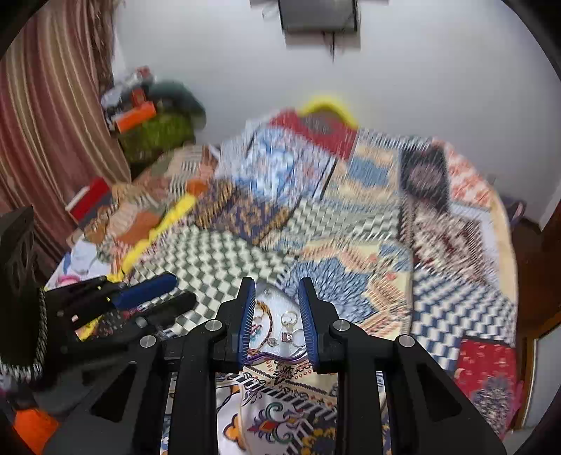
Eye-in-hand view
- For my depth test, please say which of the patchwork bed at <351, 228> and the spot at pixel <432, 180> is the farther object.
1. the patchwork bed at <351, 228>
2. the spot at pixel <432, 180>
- 2
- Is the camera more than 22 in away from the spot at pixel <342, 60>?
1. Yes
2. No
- 1
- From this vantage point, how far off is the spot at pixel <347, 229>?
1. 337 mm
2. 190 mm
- 1
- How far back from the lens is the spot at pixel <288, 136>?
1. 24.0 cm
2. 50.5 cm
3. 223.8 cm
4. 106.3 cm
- 2
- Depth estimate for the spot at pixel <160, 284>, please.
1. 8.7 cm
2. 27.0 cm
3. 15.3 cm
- 3
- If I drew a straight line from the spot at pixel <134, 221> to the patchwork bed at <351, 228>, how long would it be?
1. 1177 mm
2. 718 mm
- 2
